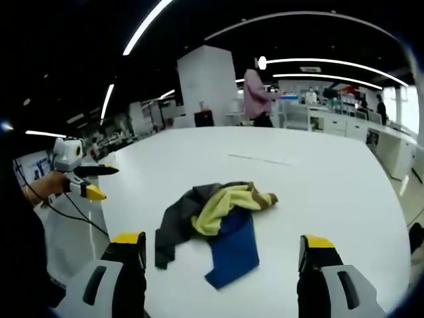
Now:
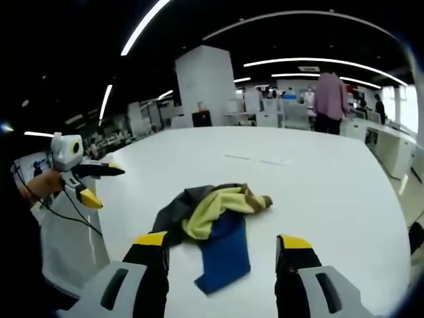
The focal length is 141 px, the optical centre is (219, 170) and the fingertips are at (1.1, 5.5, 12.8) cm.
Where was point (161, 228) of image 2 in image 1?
[169, 225]
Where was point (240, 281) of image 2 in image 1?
[249, 276]
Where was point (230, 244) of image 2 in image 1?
[239, 240]
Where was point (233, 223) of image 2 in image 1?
[241, 219]
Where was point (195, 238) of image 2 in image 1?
[204, 234]
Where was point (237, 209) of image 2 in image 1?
[245, 206]
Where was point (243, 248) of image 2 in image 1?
[251, 243]
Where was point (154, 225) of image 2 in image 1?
[162, 222]
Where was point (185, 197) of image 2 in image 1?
[194, 194]
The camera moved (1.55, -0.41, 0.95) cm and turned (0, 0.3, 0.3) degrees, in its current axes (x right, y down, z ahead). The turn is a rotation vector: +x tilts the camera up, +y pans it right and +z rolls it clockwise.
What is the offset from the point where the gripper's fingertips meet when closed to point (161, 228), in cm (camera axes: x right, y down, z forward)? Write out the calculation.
In image 1: (169, 225)
Lens distortion: too large to triangulate
Depth by eye ≈ 27.5 cm
Right of the camera ≈ -12.9 cm
Down from the camera ≈ 13.0 cm
From the fingertips = (right, down, depth) - fingertips = (-12.9, 13.0, 27.5) - (1.1, 5.5, 12.8) = (-14.0, 7.5, 14.7) cm
Between the fingers? no
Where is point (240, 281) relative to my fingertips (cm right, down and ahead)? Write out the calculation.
In image 1: (249, 276)
Lens distortion: too large to triangulate
Depth by eye ≈ 16.7 cm
Right of the camera ≈ 3.2 cm
Down from the camera ≈ 17.4 cm
From the fingertips = (right, down, depth) - fingertips = (3.2, 17.4, 16.7) - (1.1, 5.5, 12.8) = (2.1, 11.9, 3.9) cm
Between the fingers? no
